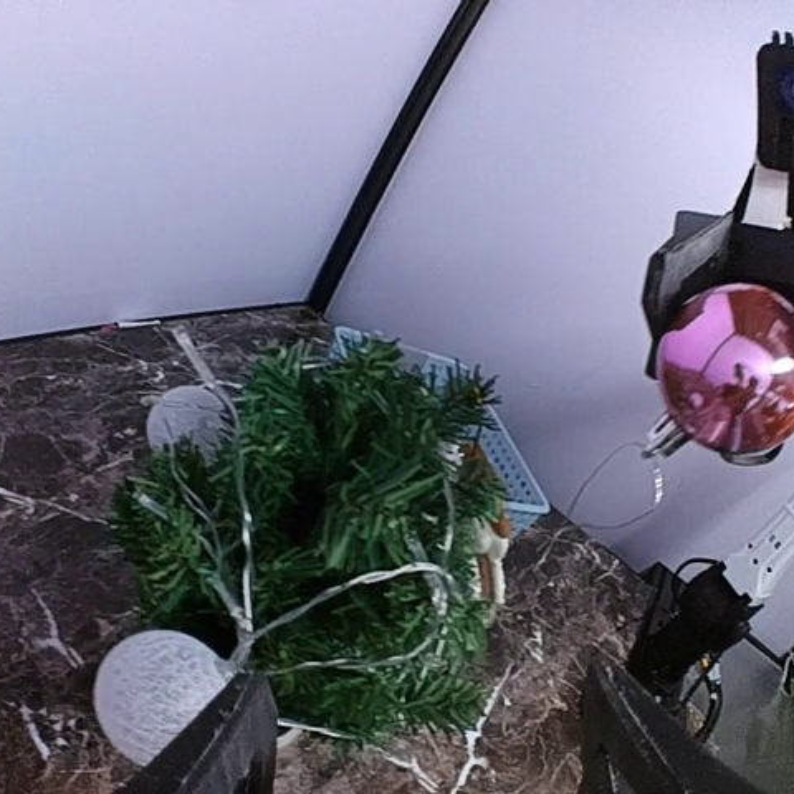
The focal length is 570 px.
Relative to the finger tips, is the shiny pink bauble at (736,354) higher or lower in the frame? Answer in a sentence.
The shiny pink bauble at (736,354) is higher in the frame.
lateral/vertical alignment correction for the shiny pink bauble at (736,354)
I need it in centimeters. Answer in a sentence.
Adjust 7.7 cm to the right and 4.6 cm up.
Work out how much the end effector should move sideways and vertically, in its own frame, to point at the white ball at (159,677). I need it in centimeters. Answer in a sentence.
The alignment correction needed for the white ball at (159,677) in the end effector's frame is 8.4 cm to the left and 5.5 cm down.
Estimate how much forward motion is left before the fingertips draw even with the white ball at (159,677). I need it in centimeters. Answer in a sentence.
That'd be 4.0 cm.
